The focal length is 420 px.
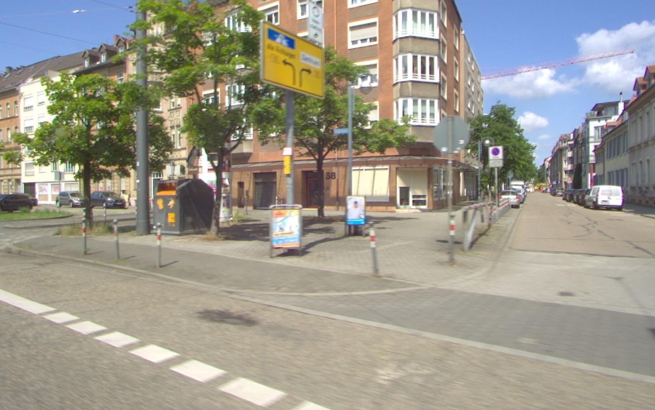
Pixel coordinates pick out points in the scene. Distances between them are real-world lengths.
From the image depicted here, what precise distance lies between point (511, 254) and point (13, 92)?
2624 inches

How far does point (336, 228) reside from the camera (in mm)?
16076

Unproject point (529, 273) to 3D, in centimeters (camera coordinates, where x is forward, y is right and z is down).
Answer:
(800, 381, 124)

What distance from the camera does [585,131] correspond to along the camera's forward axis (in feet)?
229

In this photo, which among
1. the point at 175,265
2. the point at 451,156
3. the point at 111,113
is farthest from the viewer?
the point at 111,113

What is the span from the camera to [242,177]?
33.5m

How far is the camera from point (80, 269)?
890cm

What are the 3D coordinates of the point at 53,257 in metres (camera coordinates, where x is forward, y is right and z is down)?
(10.37, -6.93, 1.29)

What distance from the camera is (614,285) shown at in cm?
691

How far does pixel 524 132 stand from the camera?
40.9 metres

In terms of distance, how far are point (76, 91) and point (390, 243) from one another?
11842mm

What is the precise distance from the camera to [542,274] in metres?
7.87

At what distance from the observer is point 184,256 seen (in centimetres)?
989

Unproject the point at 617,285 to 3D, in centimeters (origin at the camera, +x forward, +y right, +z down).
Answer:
(688, 469, 125)

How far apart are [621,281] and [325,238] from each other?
25.8ft

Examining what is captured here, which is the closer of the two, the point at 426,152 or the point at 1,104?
the point at 426,152

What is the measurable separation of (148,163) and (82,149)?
2.04 m

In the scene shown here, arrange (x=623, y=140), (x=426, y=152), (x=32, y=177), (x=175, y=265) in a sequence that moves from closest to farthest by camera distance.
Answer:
(x=175, y=265) → (x=426, y=152) → (x=623, y=140) → (x=32, y=177)

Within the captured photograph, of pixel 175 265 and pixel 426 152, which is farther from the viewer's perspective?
pixel 426 152

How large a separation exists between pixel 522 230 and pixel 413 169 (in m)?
12.3

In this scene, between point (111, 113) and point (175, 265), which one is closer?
point (175, 265)

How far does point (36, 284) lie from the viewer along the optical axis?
729 cm

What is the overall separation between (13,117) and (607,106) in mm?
87265
